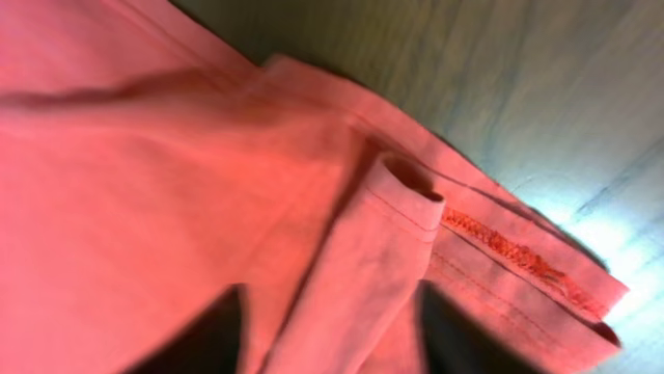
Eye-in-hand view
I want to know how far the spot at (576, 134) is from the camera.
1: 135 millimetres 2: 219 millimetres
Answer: 1
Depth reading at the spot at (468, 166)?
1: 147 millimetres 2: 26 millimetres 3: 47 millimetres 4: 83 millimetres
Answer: 1
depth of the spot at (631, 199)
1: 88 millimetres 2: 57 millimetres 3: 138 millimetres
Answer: 3
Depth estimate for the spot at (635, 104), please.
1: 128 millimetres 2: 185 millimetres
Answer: 1
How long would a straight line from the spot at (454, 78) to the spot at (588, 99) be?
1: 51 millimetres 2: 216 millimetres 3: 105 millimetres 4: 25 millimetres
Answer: 1
